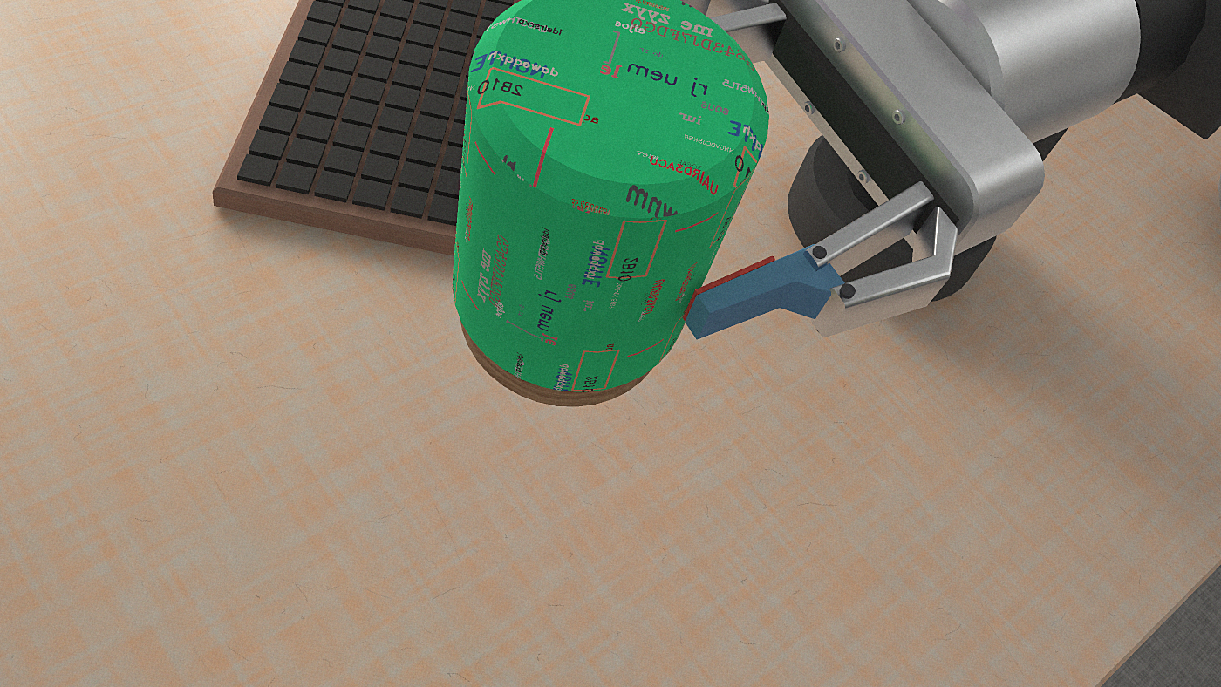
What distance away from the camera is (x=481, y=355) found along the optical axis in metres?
0.37

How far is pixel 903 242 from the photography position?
23.25 inches

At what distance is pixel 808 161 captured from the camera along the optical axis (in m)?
0.62

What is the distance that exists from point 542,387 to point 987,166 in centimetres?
16.0

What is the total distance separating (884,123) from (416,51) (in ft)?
1.12

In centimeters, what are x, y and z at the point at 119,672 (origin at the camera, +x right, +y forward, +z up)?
(-18.2, 40.7, -12.2)

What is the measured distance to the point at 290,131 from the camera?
56.9 cm

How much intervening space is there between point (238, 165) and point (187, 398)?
13.3cm

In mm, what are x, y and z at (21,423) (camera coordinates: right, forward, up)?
(-246, 458, -33)

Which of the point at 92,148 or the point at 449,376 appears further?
the point at 92,148

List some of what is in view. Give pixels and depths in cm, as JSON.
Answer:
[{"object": "jar", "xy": [596, 187], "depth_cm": 27.2}]

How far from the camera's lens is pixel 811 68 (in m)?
0.38

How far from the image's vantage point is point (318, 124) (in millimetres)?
576

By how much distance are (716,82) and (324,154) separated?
1.075 ft

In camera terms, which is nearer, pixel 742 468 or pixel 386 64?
pixel 742 468

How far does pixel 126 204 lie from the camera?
0.54 metres

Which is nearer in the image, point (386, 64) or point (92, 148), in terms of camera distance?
point (92, 148)

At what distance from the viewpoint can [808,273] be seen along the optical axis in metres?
0.34
